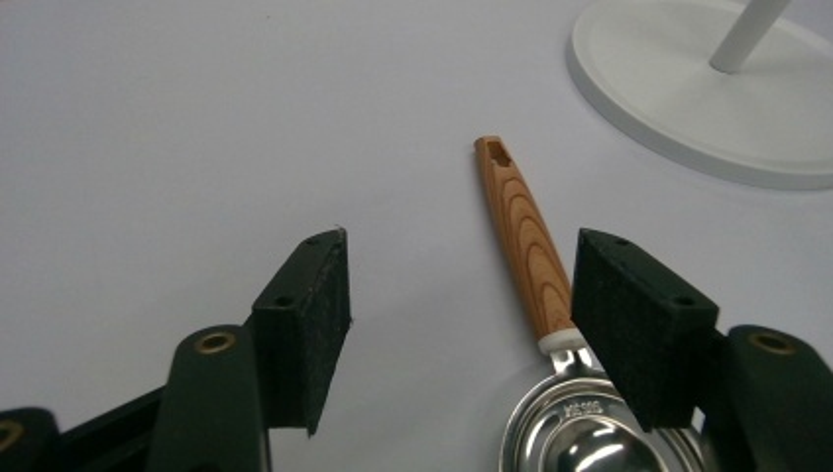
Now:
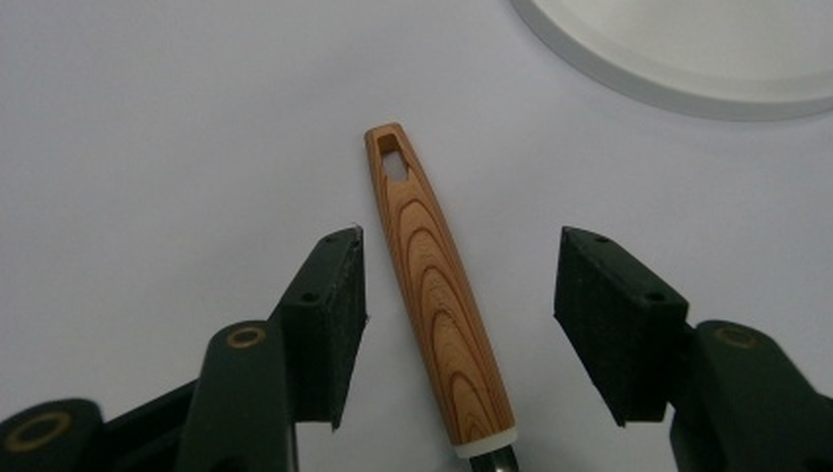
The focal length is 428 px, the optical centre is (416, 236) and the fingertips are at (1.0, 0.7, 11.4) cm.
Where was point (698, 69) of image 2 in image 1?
[712, 143]
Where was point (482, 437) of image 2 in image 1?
[564, 328]
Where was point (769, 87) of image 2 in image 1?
[762, 162]
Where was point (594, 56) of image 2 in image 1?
[639, 123]
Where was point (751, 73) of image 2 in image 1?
[750, 152]
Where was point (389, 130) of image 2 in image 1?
[495, 139]
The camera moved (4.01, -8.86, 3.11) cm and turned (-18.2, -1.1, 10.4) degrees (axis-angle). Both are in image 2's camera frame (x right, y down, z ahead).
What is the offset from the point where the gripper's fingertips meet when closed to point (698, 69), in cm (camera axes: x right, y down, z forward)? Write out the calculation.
In image 1: (712, 143)
Lens distortion: small
Without the rotation = (712, 143) rotated by (18.2, 1.1, -10.4) degrees = (734, -84)
Parallax in y = -84 - 69 = -153 px
Pixels from centre = -84 - 236 = -320 px
Depth = (focal length * move down - pixels from centre * move ahead) / parallax = (428 * (-8.86) - (-320) * 3.11) / (-153) = (-3792.08 - (-995.2)) / (-153) = -2796.88 / (-153) = 18.3 cm
Right of the camera ~ 12.2 cm
Down from the camera ~ -7.2 cm
From the fingertips = (right, down, depth) - fingertips = (12.2, -7.2, 18.3) - (1.0, 0.7, 11.4) = (11.2, -7.9, 6.9) cm
Is that point where the fingertips would close? no
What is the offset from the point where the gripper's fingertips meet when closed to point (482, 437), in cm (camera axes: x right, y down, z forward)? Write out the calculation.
In image 1: (564, 328)
Lens distortion: small
Without the rotation = (564, 328) rotated by (18.2, 1.1, -10.4) degrees = (574, 162)
Parallax in y = 162 - 437 = -275 px
Pixels from centre = 162 - 236 = -74 px
Depth = (focal length * move down - pixels from centre * move ahead) / parallax = (428 * (-8.86) - (-74) * 3.11) / (-275) = (-3792.08 - (-230.14)) / (-275) = -3561.94 / (-275) = 13.0 cm
Right of the camera = (x - centre x) * depth / focal length = (482 - 416) * 13.0 / 428 = 2.0 cm
Down from the camera = (y - centre y) * depth / focal length = (437 - 236) * 13.0 / 428 = 6.1 cm
From the fingertips = (right, down, depth) - fingertips = (2.0, 6.1, 13.0) - (1.0, 0.7, 11.4) = (1.0, 5.4, 1.6) cm
Is that point where the fingertips would close? no
